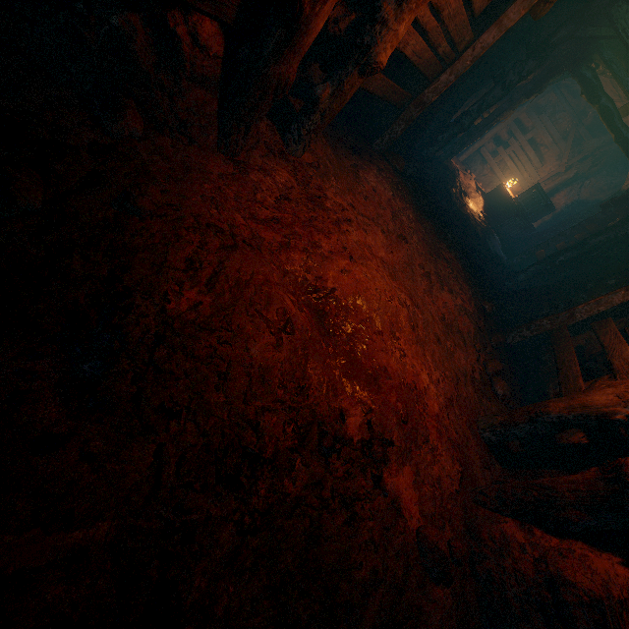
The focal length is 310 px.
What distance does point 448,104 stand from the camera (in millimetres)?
7652

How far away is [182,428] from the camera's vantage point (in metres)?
1.60

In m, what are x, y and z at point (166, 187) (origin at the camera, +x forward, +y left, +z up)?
(2.16, 1.02, 0.88)

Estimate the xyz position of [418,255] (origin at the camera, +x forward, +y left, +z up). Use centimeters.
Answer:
(511, -168, 97)

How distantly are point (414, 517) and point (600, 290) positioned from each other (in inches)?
247

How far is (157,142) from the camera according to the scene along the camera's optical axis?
2324 millimetres

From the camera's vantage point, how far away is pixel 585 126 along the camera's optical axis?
1266cm

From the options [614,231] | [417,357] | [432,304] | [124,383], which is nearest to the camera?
[124,383]

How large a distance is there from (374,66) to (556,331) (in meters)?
4.72

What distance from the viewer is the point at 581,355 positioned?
5258 millimetres

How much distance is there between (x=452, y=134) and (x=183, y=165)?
7898 mm

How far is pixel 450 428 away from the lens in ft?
10.5

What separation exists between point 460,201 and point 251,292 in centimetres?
980

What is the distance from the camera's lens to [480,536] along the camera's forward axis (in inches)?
99.4

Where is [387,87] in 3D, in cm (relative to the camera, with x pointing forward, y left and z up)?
(433, -101, 312)

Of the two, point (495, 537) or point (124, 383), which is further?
point (495, 537)

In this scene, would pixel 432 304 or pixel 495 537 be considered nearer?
pixel 495 537

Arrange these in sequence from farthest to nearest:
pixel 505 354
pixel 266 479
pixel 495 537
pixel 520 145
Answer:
pixel 520 145
pixel 505 354
pixel 495 537
pixel 266 479

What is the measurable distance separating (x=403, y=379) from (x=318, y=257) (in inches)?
53.7

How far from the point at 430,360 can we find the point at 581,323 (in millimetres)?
3918

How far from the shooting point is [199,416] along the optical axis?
66.1 inches

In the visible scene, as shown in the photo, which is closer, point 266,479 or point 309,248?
point 266,479

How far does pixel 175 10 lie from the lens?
1.93 metres
